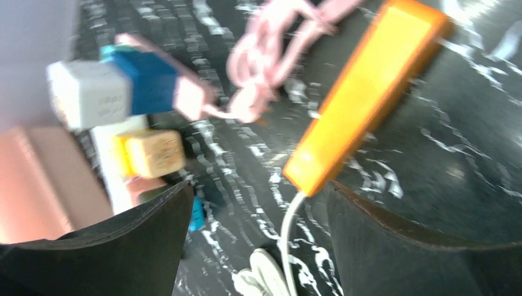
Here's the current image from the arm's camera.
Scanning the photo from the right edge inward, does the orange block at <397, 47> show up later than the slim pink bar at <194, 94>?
No

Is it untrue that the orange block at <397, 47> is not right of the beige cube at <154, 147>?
Yes

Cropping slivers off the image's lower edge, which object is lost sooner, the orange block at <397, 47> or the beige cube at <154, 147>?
The beige cube

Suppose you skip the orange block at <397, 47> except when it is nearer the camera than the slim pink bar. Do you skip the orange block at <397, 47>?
No

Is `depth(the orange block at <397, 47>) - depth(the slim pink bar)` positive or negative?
Negative

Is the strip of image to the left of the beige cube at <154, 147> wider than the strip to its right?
No

